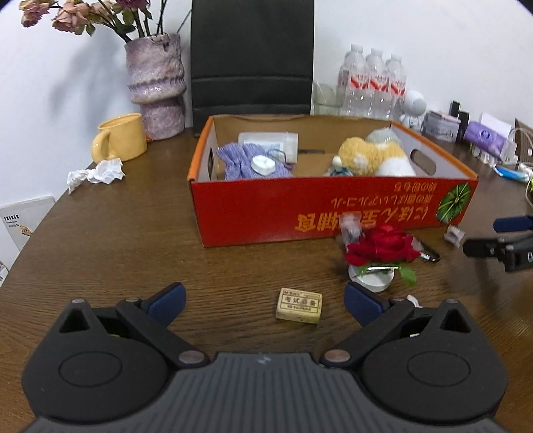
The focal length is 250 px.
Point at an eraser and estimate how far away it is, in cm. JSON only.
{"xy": [299, 305], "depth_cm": 17.0}
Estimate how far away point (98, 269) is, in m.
0.20
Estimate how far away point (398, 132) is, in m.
0.38
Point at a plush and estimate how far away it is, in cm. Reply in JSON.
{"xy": [370, 157], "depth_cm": 31.1}
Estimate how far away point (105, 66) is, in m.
0.46
